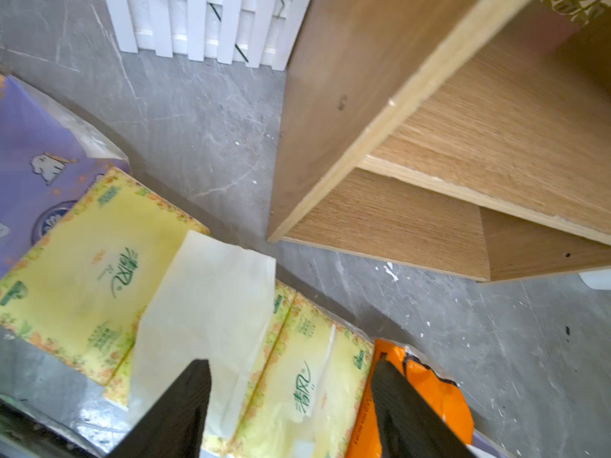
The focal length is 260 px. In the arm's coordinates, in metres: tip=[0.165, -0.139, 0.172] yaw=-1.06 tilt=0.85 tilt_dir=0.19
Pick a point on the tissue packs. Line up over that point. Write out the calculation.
Tissue packs: at (80, 276)
Going straight down, the gripper lands at: (238, 348)
Gap right in the image ≈ -0.108 m
Gap up in the image ≈ 0.046 m
Image right, in the arm's axes = (cos(yaw), sin(yaw)) = (cos(-1.06), sin(-1.06)) = (0.489, -0.872)
Image up, in the arm's axes = (-sin(yaw), cos(yaw)) = (0.872, 0.489)
Move = gap right · image right + gap up · image up = -0.108 · (0.489, -0.872) + 0.046 · (0.872, 0.489) = (-0.013, 0.117) m
New position = tip + move = (0.165, -0.139) + (-0.013, 0.117) = (0.152, -0.022) m
Length of the move = √((-0.013)² + 0.117²) = 0.118 m
Lined up before moving (within 0.02 m)? 0.118 ≥ 0.02, so no
